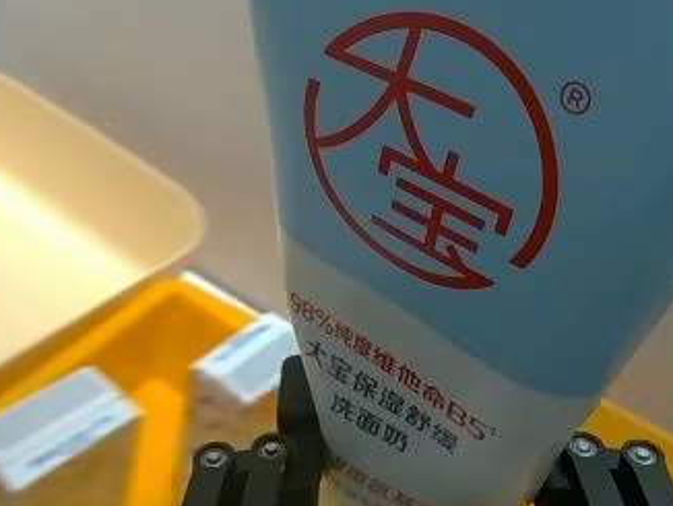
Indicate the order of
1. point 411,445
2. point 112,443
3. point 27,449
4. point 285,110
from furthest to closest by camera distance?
point 112,443, point 27,449, point 411,445, point 285,110

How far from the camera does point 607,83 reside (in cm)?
8.3

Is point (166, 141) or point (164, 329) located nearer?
point (164, 329)

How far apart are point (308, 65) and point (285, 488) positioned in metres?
0.079

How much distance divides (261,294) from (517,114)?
490mm

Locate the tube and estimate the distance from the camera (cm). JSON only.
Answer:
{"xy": [494, 205], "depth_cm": 10.0}

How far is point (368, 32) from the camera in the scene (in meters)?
0.096

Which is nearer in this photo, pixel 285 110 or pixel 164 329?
pixel 285 110

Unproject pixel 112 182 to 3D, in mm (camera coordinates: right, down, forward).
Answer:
(-148, -47, 544)

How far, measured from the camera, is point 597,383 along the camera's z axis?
117 mm

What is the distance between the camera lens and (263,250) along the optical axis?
55.6 cm

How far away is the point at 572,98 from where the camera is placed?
8.6cm

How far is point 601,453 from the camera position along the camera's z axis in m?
0.148

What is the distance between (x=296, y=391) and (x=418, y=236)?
0.200 feet

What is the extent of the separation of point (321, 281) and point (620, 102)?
57 mm

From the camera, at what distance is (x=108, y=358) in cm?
42.5

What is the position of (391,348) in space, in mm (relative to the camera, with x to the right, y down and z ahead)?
(9, 15, 126)

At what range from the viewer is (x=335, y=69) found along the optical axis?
101 mm
